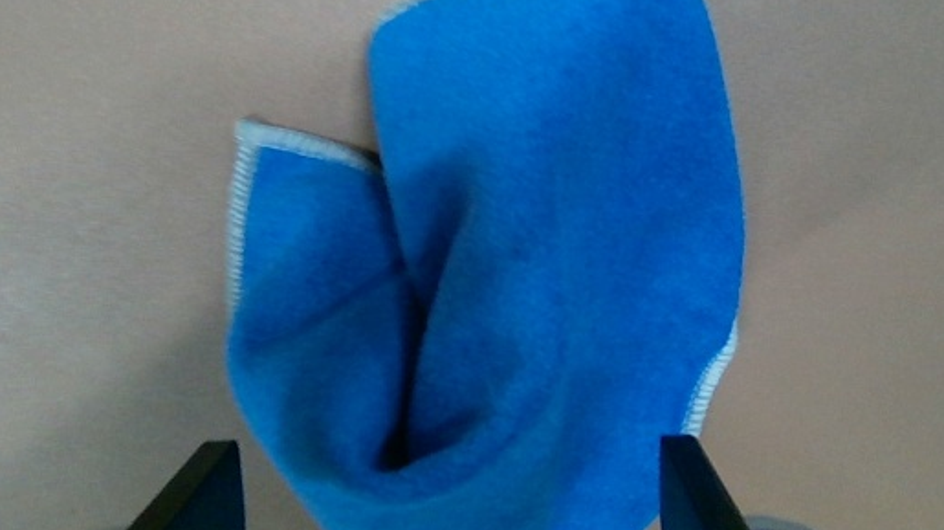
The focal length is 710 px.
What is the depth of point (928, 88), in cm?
21.6
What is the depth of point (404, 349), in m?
0.18
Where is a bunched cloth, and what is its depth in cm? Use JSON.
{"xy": [497, 334], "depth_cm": 16.6}
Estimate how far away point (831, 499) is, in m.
0.24
